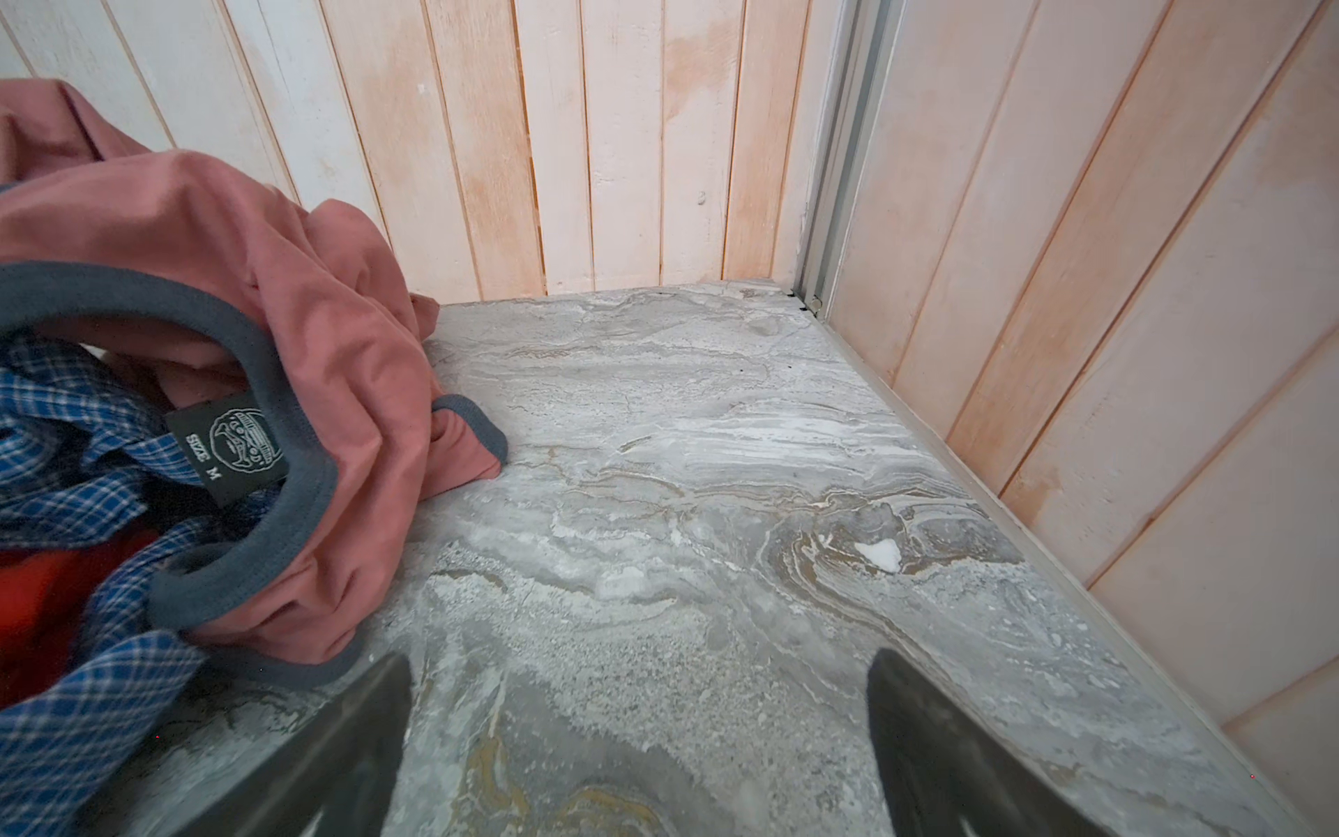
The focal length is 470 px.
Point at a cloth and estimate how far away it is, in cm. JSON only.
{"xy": [164, 263], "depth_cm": 16.4}
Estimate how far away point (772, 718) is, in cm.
17.8
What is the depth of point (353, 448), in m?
0.201
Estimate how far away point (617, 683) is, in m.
0.188
